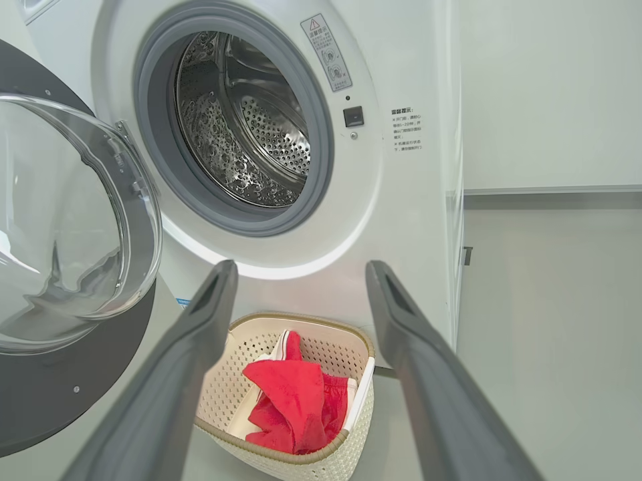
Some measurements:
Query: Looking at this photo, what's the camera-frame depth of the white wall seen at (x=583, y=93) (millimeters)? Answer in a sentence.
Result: Looking through the camera, the white wall seen at (x=583, y=93) is about 812 mm away.
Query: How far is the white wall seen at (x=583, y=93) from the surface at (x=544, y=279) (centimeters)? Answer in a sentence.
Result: The vector from the white wall seen at (x=583, y=93) to the surface at (x=544, y=279) has a length of 44.1 cm.
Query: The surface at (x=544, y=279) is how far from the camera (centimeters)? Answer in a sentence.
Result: Measured from the camera, the surface at (x=544, y=279) is 75.0 cm away.
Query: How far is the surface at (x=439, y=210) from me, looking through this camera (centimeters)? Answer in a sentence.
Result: The surface at (x=439, y=210) lies at roughly 40.6 cm from the camera.
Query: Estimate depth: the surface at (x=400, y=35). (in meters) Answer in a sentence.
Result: The range from the camera to the surface at (x=400, y=35) is 0.330 m.
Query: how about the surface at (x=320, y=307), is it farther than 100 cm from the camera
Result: no
